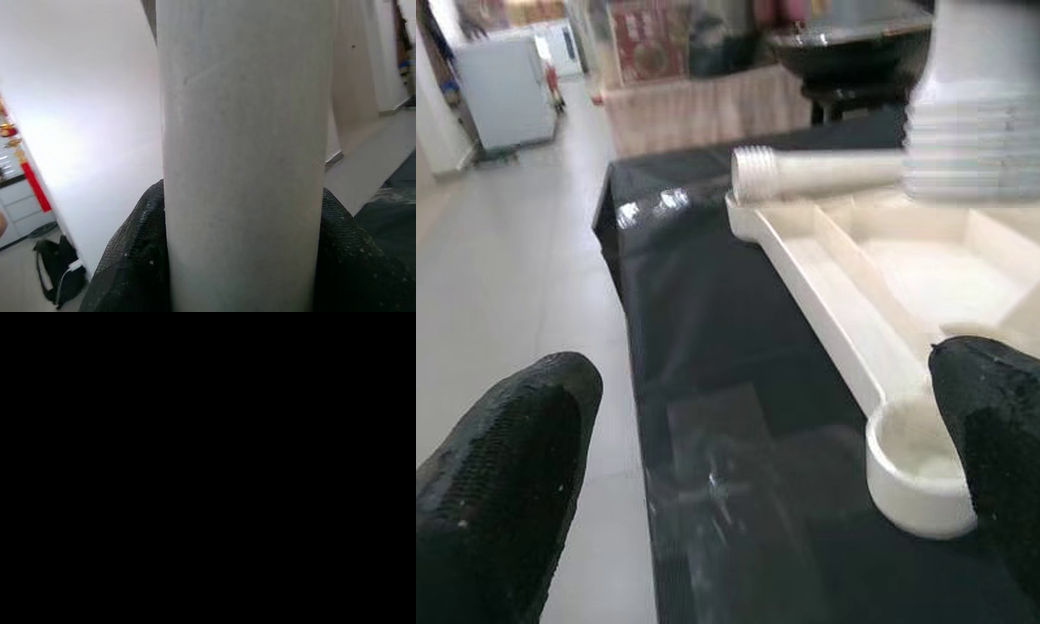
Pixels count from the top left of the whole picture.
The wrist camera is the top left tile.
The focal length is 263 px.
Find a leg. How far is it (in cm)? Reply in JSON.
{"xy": [240, 149], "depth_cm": 5.1}
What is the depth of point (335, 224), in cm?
6.4
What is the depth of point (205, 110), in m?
0.05
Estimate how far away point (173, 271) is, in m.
0.06
